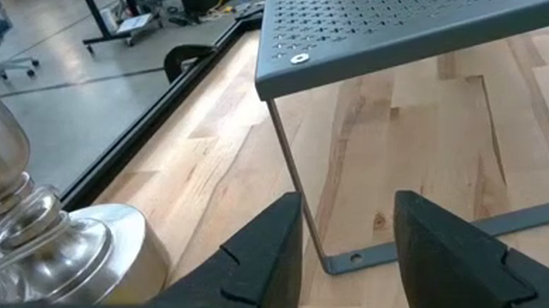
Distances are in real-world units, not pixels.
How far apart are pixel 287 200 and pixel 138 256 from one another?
0.23m

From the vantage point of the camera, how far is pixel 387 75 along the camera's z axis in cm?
47.8

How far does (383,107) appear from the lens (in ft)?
1.40

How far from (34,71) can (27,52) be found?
0.73 metres

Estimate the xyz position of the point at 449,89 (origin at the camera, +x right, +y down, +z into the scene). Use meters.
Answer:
(0.166, -0.061, 0.417)

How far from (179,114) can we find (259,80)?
14.44 inches

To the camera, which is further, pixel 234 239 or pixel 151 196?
pixel 151 196

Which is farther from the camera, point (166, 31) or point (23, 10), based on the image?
point (23, 10)

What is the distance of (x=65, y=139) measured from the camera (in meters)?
3.00

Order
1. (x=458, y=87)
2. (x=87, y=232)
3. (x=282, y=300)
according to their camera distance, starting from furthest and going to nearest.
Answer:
1. (x=458, y=87)
2. (x=87, y=232)
3. (x=282, y=300)

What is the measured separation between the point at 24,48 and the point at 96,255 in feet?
18.34

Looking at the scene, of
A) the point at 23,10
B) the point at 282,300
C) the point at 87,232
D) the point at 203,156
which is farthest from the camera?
the point at 23,10

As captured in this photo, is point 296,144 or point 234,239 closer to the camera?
point 234,239

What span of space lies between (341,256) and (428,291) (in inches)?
8.28

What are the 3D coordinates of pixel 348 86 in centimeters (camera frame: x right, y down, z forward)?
(8.0, -7.3, 48.3)

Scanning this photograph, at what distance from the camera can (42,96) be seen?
12.778 ft

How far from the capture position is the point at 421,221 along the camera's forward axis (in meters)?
0.09

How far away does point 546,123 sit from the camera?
334 millimetres

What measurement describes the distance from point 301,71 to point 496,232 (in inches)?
6.29

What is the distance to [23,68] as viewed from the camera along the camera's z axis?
457.7cm

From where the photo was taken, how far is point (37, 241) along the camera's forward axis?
0.925ft

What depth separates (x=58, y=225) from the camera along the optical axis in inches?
11.61

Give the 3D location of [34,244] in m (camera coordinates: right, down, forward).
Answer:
(-0.140, 0.052, 0.281)
